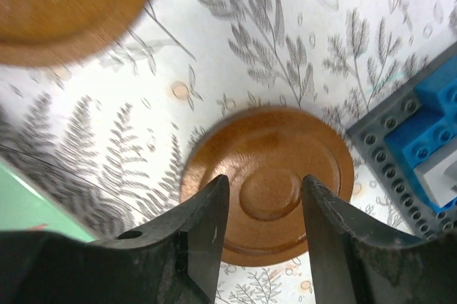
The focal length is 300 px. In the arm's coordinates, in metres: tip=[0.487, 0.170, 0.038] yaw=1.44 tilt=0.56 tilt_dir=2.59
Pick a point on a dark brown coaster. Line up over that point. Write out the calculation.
Dark brown coaster: at (273, 146)
Going straight down, the gripper lands at: (255, 161)
Gap right in the picture ≈ 0.011 m
Gap up in the picture ≈ 0.009 m
Picture right, in the arm's axes = (cos(yaw), sin(yaw)) = (cos(1.44), sin(1.44)) = (0.130, 0.991)
Picture up, in the arm's axes = (-sin(yaw), cos(yaw)) = (-0.991, 0.130)
Move = gap right · picture right + gap up · picture up = 0.011 · (0.130, 0.991) + 0.009 · (-0.991, 0.130) = (-0.007, 0.012) m
New position = tip + move = (0.487, 0.170) + (-0.007, 0.012) = (0.480, 0.182) m
Length of the move = √((-0.007)² + 0.012²) = 0.014 m
Lined up already (within 0.02 m)? 0.014 < 0.02, so yes
